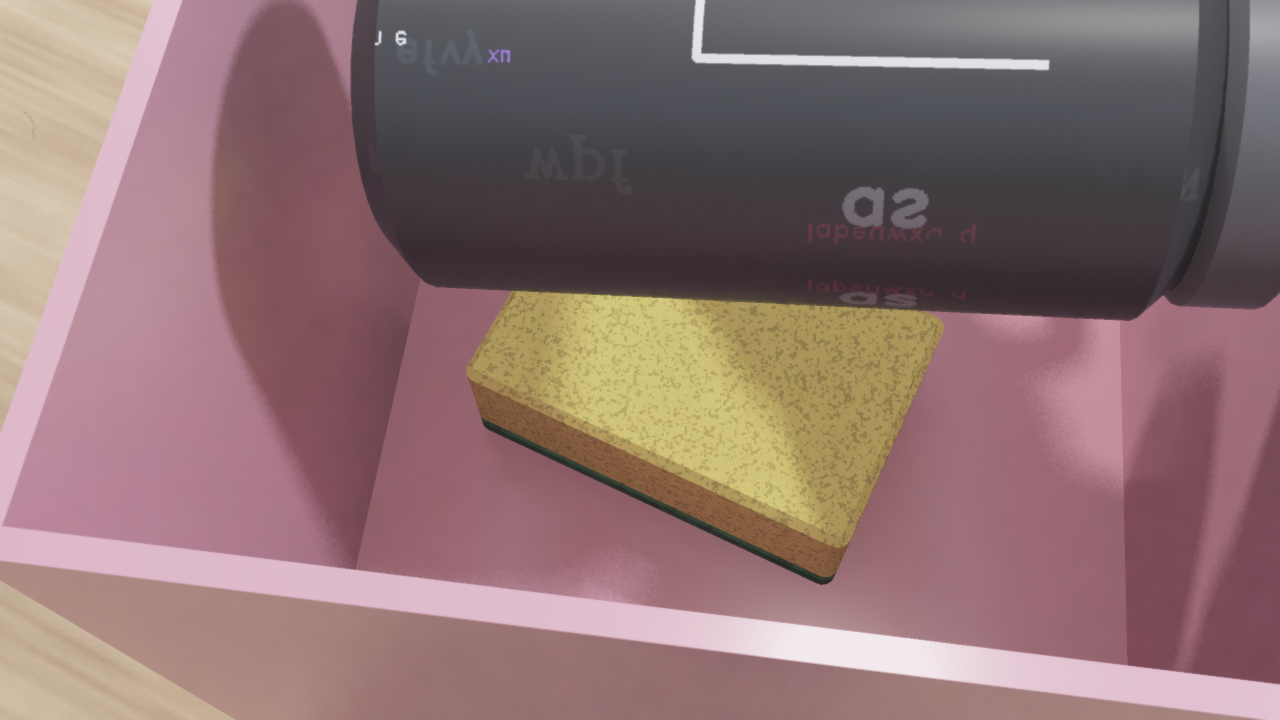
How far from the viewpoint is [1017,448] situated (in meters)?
0.346

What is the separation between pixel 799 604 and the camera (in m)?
0.330

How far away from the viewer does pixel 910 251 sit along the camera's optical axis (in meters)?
0.190

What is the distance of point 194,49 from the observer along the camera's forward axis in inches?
8.16

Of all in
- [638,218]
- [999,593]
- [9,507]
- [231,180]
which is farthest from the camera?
[999,593]

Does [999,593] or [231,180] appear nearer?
[231,180]

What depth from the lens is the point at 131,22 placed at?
41.3 centimetres

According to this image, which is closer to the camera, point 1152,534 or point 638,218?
point 638,218

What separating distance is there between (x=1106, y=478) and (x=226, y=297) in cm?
22.6

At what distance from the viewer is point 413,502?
0.343 m

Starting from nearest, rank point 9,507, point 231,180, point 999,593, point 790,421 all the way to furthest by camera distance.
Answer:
point 9,507
point 231,180
point 790,421
point 999,593

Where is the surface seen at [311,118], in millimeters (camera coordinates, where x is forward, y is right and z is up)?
(265, -65, 48)

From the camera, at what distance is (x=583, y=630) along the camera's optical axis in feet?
0.524

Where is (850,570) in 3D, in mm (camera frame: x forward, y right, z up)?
(333, 53, -53)

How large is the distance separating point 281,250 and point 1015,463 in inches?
7.64

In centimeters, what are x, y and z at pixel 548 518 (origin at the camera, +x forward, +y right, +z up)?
(34.0, -2.3, -4.1)

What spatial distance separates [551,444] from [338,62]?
10.7 cm

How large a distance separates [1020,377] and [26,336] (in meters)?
0.271

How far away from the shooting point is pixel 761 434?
0.308 metres

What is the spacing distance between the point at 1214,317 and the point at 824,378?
8.6 cm

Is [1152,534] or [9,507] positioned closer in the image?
[9,507]

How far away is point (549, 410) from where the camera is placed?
0.312m

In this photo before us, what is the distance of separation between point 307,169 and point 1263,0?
0.572ft
